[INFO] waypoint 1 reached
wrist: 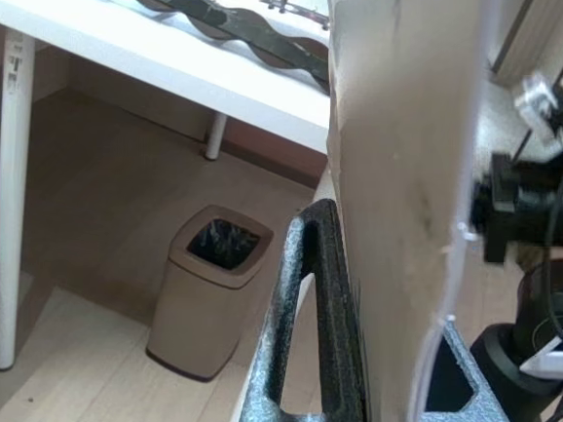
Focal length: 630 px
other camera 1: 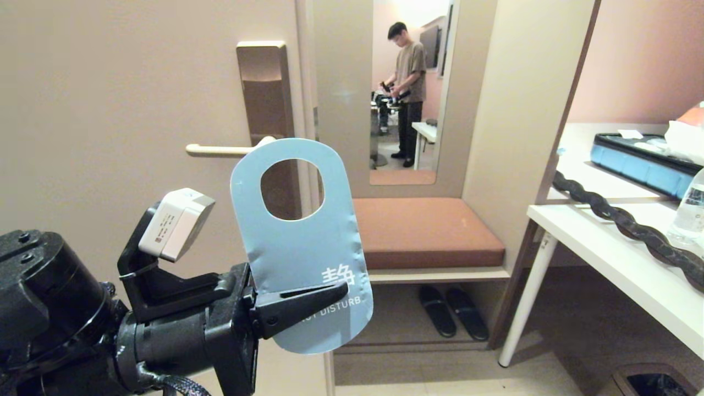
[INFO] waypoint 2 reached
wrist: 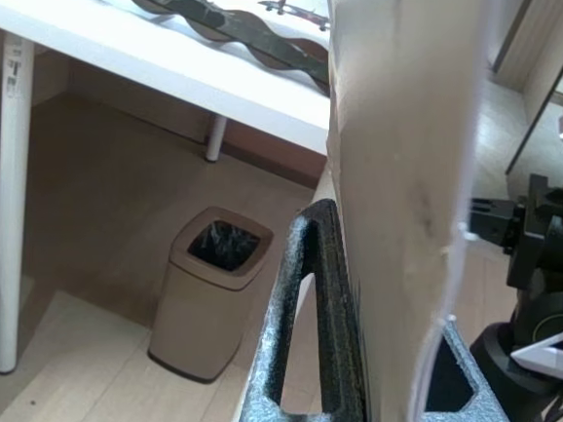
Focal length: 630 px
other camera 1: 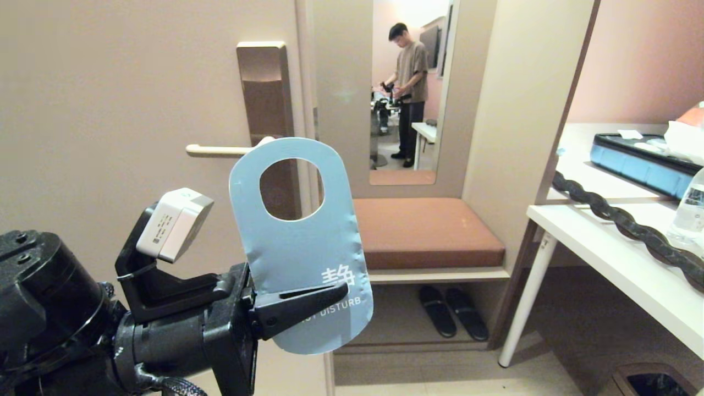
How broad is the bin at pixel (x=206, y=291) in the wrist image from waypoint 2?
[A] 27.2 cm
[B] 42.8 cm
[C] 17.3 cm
C
